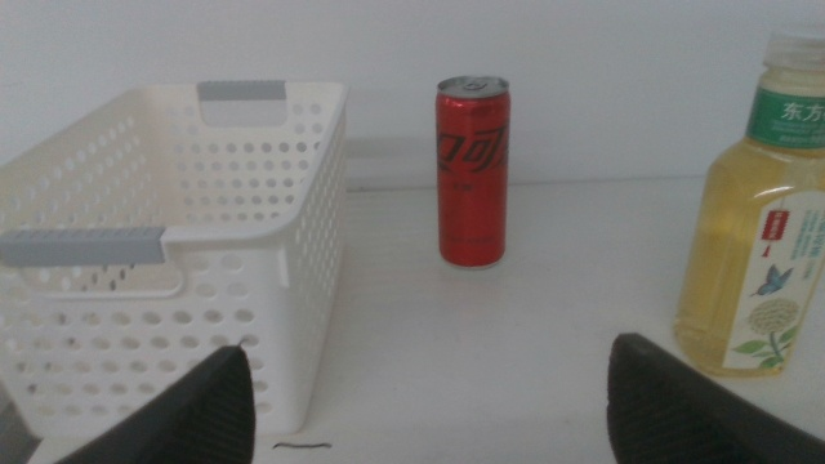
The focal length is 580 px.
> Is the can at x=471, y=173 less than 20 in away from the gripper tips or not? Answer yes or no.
yes
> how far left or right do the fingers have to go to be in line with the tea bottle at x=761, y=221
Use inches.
From here, 7.0 in right.
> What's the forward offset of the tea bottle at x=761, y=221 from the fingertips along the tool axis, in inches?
Roughly 7.3 in ahead of the tips.
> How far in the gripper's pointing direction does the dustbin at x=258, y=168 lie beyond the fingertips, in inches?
Around 15.0 in forward.
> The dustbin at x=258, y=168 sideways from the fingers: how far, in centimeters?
I'd say 13.3 cm left.
